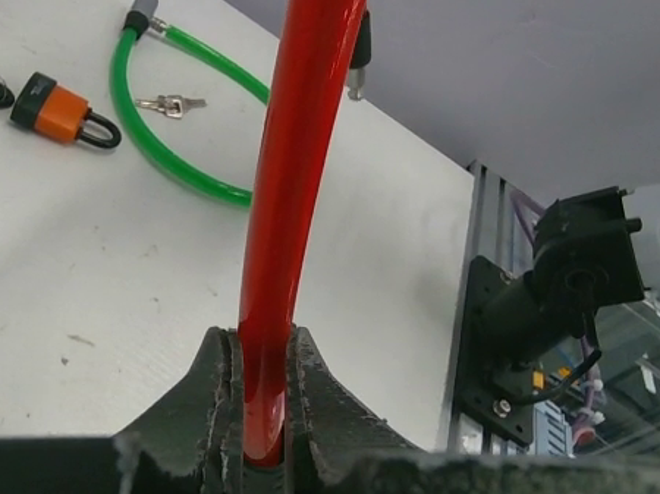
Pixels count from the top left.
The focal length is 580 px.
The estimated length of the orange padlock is seven centimetres.
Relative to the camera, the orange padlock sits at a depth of thirty-nine centimetres.
